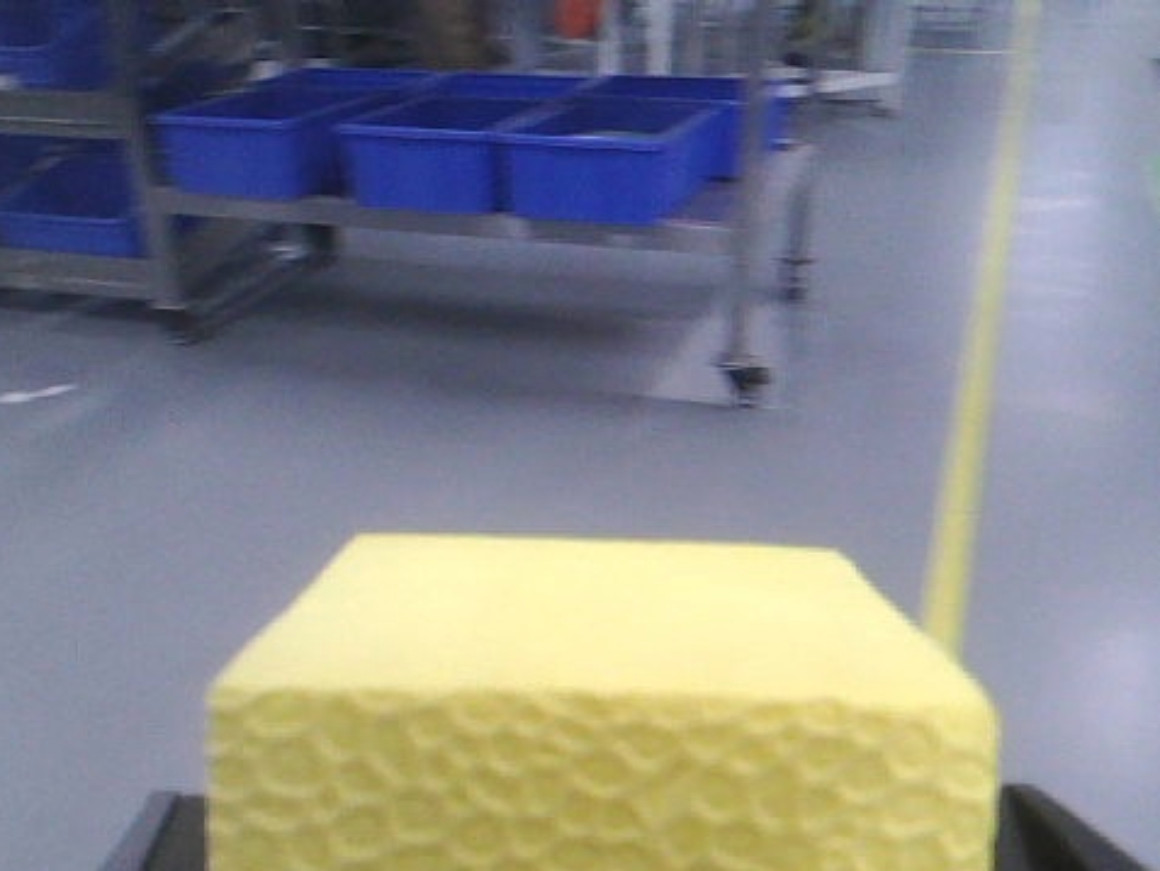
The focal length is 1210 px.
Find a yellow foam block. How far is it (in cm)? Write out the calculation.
Position in the image: (597, 777)
Endpoints: (210, 851), (993, 851)
Size in the image = 993 - 210 = 783 px
Physical size ≈ 5.5 cm
Distance from the camera = focal length × physical size / size in the image = 1210 × 5.5 / 783 = 8.5 cm
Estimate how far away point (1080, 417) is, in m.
2.45
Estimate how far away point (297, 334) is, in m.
2.99
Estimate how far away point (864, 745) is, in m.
0.08
